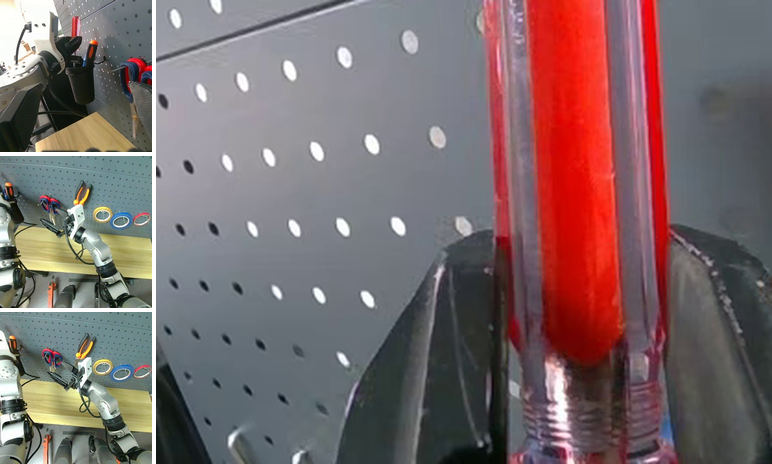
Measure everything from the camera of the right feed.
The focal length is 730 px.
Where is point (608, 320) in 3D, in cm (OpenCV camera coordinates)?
(1.9, 1.1, 9.3)

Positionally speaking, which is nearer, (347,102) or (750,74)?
(750,74)

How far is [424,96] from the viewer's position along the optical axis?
0.609 feet

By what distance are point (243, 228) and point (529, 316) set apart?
0.196m

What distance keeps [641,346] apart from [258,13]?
16.8 cm

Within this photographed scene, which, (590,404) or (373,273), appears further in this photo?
(373,273)

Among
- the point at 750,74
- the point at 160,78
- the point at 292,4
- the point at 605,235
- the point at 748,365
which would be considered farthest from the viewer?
the point at 160,78

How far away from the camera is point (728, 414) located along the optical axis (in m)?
0.069

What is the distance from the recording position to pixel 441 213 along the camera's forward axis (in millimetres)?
199

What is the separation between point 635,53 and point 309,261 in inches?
7.09

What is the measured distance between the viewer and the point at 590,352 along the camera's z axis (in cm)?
9.4

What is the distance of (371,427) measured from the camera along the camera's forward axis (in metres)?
0.068

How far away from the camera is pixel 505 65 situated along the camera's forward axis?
0.306ft

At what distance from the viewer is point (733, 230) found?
0.143 metres

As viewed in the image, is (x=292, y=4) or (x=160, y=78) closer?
(x=292, y=4)

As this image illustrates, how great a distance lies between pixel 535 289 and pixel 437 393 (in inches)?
1.14

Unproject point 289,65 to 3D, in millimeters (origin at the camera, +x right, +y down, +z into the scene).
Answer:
(-51, -49, 216)

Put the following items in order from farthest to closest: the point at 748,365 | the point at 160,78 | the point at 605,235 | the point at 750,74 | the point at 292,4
the point at 160,78 > the point at 292,4 > the point at 750,74 > the point at 605,235 > the point at 748,365

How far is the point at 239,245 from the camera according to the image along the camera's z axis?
0.909 feet

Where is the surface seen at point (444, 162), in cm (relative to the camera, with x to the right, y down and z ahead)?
(-0.5, -1.8, 19.0)

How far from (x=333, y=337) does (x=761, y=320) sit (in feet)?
0.668

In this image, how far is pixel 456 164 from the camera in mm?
188
